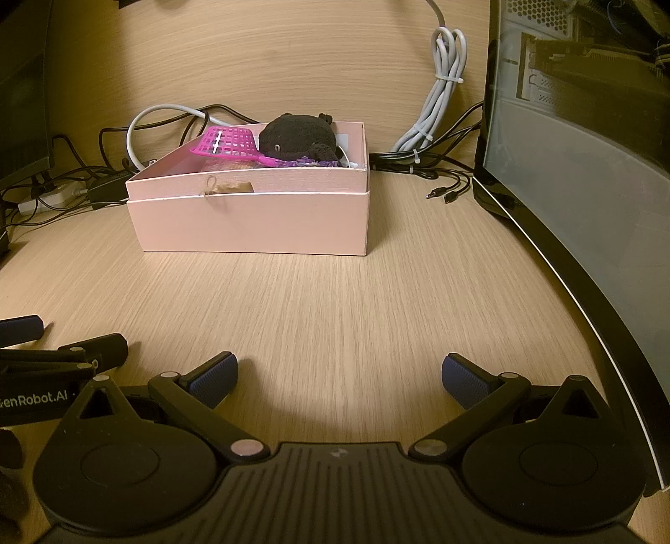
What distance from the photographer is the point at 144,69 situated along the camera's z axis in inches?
11.91

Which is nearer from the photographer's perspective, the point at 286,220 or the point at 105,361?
the point at 105,361

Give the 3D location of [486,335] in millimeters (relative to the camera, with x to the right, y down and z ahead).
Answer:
(87, 30, 171)

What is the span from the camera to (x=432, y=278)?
0.21m

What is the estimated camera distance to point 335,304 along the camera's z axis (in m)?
0.19

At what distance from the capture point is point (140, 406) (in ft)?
0.24

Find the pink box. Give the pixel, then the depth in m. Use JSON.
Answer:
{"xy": [256, 222], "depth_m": 0.219}

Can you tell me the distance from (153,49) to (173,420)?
47.9cm

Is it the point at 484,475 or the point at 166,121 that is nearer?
the point at 484,475

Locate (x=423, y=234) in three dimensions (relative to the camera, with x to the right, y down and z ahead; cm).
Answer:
(7.1, -4.3, 25.9)

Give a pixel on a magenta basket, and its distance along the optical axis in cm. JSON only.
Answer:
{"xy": [228, 142], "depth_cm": 27.5}

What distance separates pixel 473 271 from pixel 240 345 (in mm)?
169

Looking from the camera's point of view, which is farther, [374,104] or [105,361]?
[374,104]

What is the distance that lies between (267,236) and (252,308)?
63 millimetres

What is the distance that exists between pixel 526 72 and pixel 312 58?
0.26 metres

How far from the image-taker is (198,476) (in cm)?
4.5

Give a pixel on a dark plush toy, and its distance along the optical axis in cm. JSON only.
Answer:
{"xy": [300, 138], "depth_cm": 29.7}

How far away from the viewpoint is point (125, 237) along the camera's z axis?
0.27 m

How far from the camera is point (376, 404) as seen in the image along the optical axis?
13.9cm

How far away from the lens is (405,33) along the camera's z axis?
0.29m
